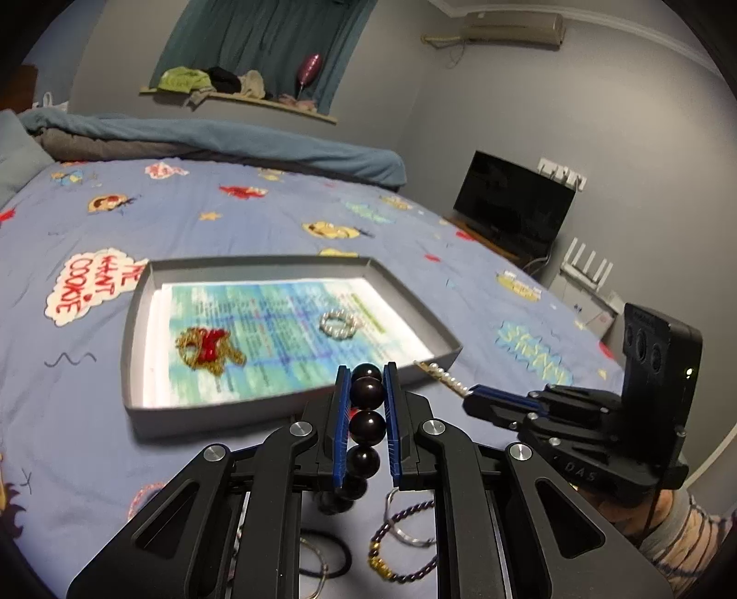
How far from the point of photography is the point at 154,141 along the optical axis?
65.3 cm

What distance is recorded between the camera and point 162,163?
0.628m

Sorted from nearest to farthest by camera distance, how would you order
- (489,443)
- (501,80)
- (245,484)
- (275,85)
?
(245,484) → (489,443) → (501,80) → (275,85)

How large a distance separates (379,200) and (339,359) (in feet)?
2.711

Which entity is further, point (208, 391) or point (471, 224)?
point (471, 224)

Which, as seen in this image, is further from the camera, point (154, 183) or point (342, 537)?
point (154, 183)

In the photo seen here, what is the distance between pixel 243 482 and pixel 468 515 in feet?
0.200

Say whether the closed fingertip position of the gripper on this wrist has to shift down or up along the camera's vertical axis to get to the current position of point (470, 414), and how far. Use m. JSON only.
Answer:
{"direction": "down", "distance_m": 0.042}

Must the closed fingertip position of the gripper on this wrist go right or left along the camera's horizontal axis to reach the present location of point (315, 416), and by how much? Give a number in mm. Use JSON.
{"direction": "left", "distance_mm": 18}

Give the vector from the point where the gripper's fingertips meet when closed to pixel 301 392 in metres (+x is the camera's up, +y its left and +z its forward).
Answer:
(-0.023, 0.044, 0.047)

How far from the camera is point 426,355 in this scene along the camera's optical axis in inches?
12.06

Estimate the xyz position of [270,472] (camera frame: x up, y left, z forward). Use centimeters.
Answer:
(-4.3, 2.5, 6.0)

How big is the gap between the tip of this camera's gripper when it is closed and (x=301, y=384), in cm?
11.3

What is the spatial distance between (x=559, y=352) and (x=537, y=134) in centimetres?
169.4

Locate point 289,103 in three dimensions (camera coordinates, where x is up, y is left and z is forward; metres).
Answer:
(1.751, 0.692, 1.952)

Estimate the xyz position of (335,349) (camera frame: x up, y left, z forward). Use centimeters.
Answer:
(-4.3, 3.3, 27.6)

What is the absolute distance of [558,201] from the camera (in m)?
1.183

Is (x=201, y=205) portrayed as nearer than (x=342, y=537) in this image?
No

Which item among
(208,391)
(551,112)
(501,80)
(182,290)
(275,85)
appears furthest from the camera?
(275,85)

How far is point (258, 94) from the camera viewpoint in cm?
167.0

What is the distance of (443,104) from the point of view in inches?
75.82

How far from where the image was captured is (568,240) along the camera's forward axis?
1.287 m

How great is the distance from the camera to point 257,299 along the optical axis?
0.298m

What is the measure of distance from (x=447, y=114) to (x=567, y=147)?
108.2 cm

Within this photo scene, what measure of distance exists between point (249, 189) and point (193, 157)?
42.3 cm

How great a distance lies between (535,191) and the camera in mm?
1278

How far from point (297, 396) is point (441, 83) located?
108.95 inches
